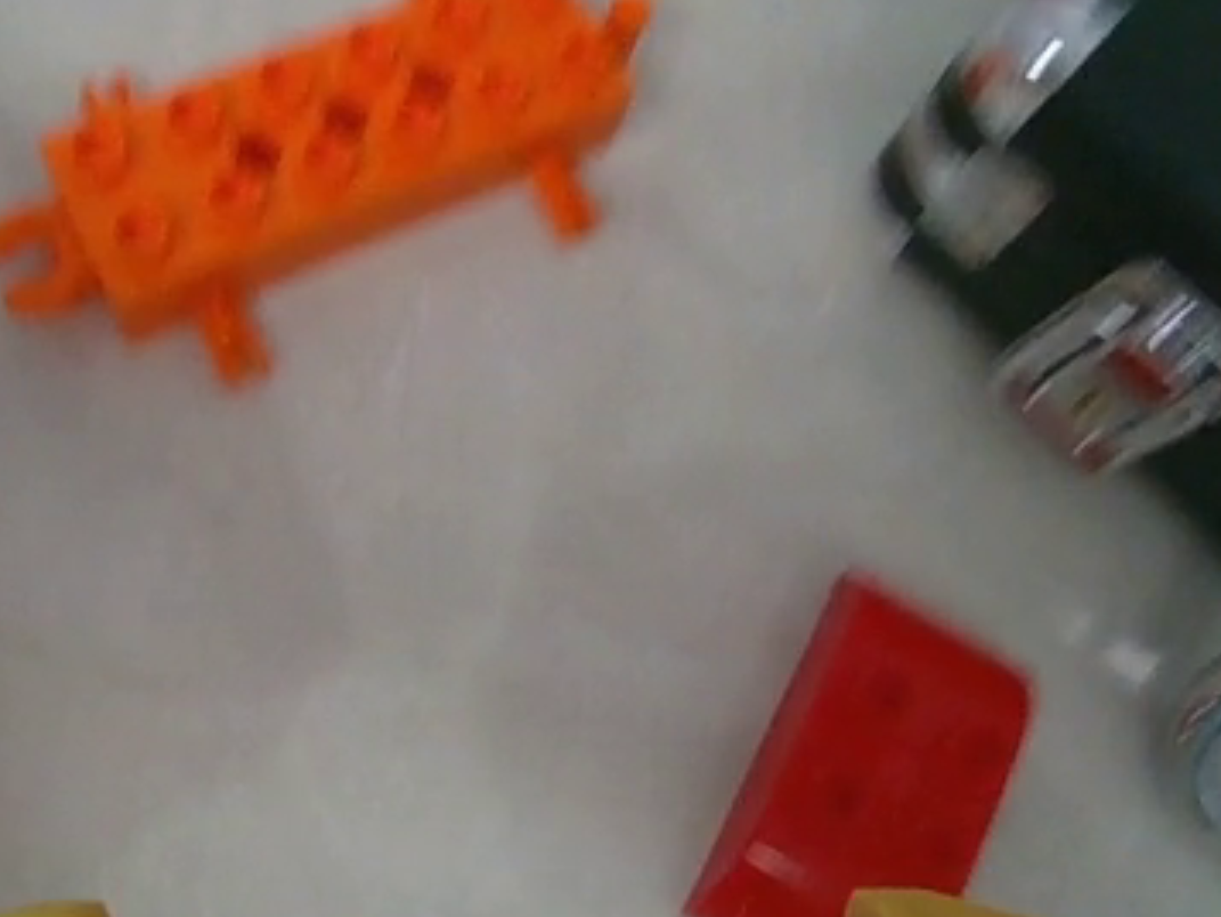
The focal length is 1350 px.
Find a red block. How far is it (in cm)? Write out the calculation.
Location: (860, 781)
Endpoints: (760, 746), (980, 850)
Apparent size = √((980 − 760)² + (850 − 746)²) = 243 px
True size ≈ 3.4 cm
Depth = focal length × true size / apparent size = 1350 × 3.4 / 243 = 18.9 cm
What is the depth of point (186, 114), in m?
0.217
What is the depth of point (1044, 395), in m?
0.223
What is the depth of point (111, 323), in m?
0.225
